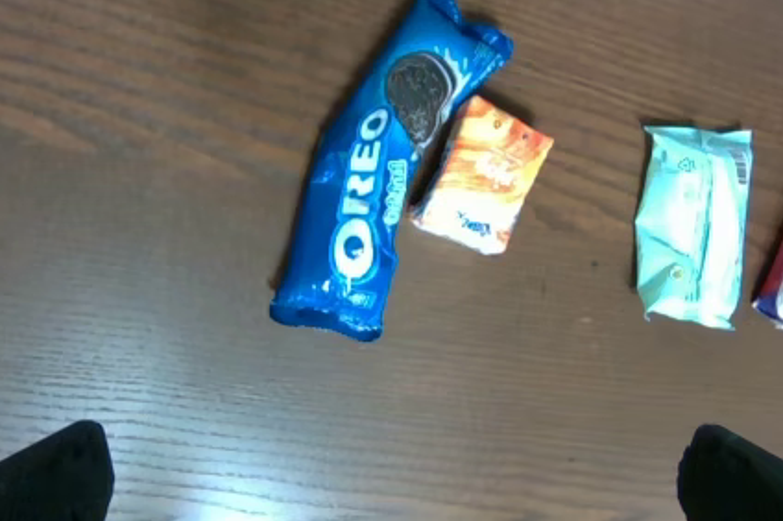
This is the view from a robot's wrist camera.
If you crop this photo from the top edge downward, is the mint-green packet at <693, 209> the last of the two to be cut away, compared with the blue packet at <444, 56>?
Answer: yes
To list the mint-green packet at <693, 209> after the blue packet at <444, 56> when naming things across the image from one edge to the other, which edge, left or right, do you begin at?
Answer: left
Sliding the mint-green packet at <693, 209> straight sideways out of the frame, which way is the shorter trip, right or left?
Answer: right
